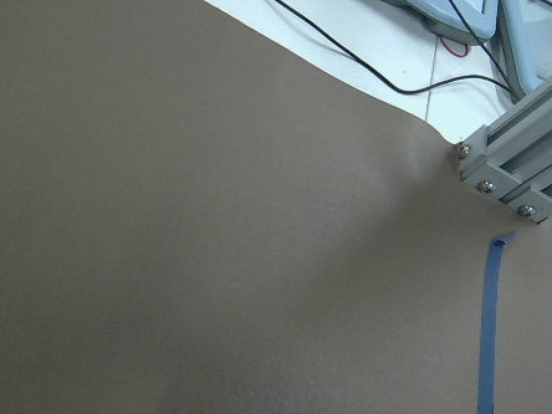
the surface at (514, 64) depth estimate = 64.1cm
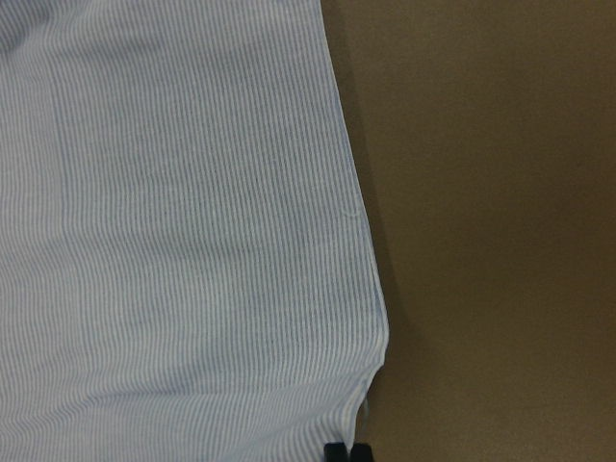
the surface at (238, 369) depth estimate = 22.3cm
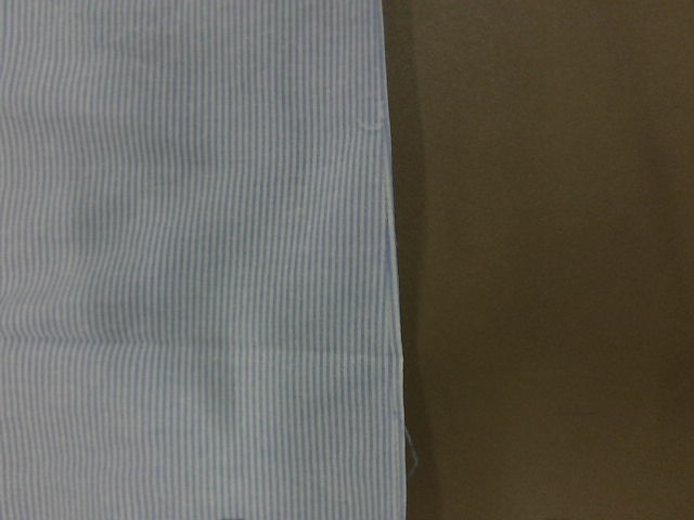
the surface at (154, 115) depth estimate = 18.9cm
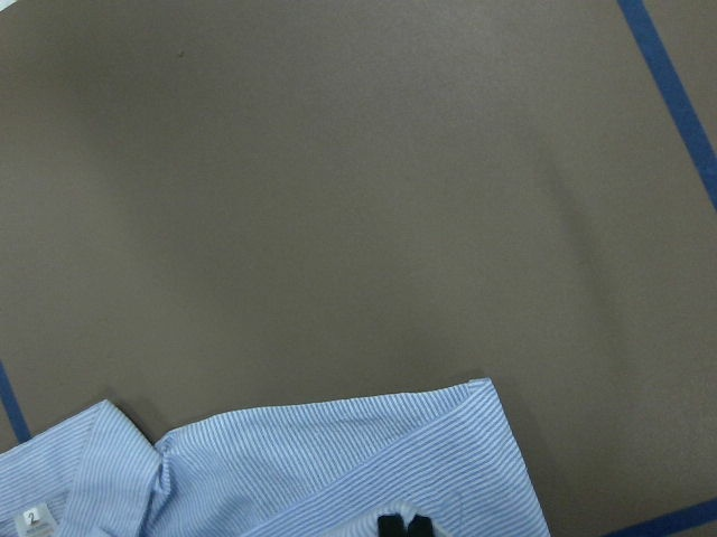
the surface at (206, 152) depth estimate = 28.5cm
